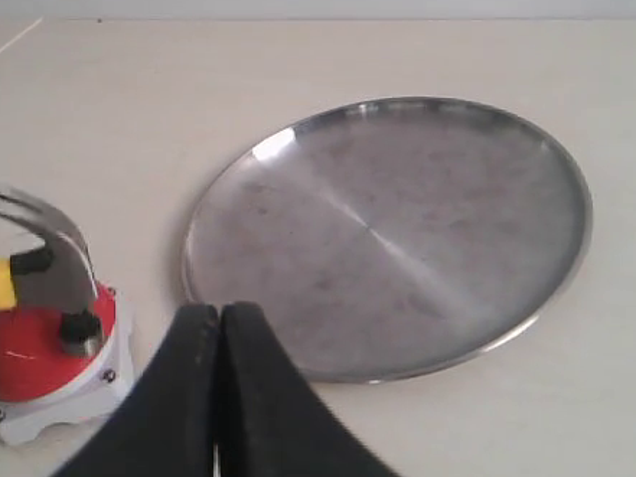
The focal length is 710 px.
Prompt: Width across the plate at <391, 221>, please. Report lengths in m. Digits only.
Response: 0.256

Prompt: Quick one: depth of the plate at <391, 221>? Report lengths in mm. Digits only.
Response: 465

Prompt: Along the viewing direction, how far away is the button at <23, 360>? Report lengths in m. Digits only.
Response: 0.392

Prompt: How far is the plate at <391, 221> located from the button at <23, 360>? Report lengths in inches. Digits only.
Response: 9.5

